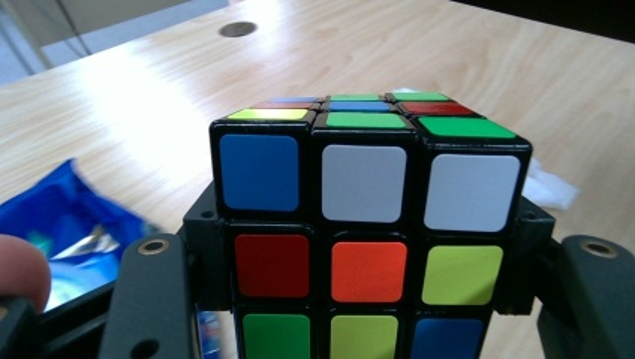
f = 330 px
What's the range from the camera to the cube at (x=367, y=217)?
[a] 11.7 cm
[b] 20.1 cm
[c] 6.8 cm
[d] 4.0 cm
c

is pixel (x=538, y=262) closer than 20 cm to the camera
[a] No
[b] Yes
b

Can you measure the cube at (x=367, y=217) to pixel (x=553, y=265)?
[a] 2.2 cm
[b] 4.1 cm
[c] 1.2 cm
b

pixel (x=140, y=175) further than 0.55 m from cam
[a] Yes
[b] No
b

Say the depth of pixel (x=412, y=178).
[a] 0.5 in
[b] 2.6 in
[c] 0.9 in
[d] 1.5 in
b

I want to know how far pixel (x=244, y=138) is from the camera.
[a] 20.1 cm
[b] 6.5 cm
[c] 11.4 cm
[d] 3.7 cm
b

